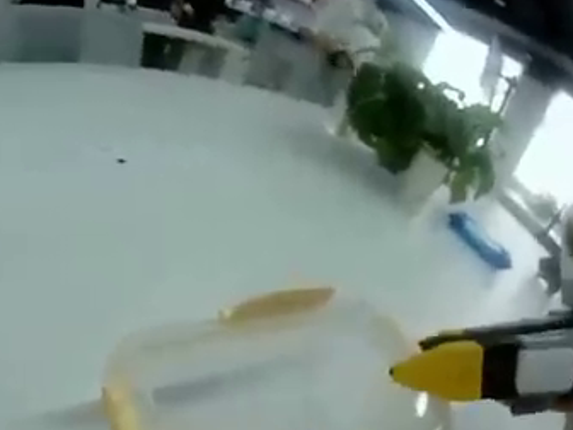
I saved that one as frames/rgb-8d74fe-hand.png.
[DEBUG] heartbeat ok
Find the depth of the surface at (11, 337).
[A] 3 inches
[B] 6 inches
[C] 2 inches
[B] 6 inches
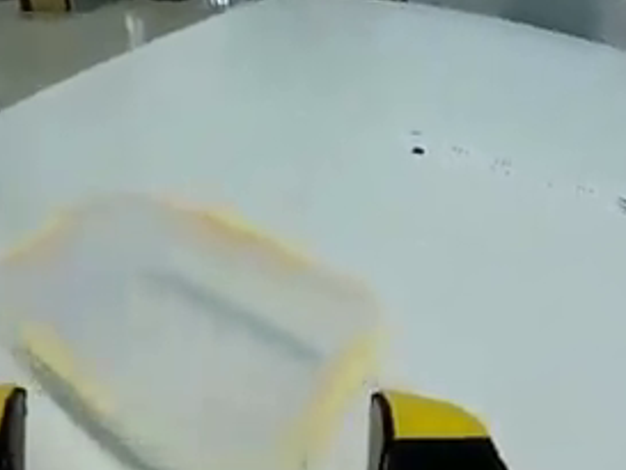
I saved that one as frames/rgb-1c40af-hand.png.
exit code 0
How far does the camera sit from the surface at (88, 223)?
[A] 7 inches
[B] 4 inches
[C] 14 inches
[C] 14 inches
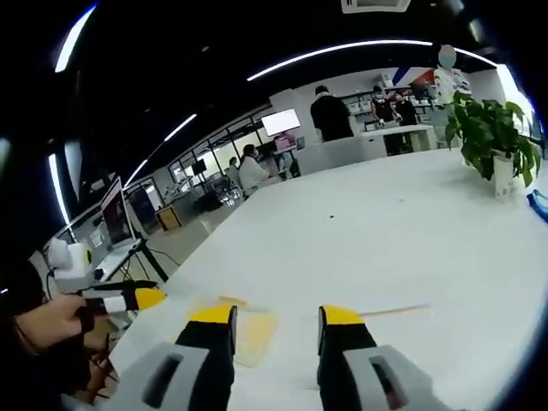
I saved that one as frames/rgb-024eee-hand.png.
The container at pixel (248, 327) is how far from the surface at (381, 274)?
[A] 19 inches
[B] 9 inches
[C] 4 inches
[B] 9 inches
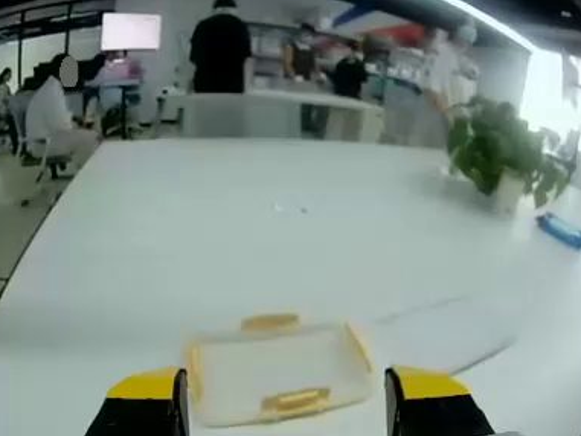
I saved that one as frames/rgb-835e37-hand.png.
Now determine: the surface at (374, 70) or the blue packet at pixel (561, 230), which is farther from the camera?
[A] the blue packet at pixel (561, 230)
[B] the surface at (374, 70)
[B] the surface at (374, 70)
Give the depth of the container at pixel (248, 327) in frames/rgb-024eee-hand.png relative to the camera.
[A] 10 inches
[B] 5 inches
[A] 10 inches
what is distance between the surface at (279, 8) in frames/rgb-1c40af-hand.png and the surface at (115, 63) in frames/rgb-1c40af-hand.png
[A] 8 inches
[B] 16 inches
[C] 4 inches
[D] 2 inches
[B] 16 inches
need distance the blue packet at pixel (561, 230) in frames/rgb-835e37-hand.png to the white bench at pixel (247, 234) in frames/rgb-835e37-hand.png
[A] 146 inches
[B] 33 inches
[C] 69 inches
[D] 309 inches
[B] 33 inches
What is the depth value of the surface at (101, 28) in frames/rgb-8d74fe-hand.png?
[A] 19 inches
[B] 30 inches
[B] 30 inches
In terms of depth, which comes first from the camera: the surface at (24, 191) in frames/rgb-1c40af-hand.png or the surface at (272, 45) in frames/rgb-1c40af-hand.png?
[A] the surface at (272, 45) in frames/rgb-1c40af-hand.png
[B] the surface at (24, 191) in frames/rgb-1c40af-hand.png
[B] the surface at (24, 191) in frames/rgb-1c40af-hand.png
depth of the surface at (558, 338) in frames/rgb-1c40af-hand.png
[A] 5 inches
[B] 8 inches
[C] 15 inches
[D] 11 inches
[D] 11 inches
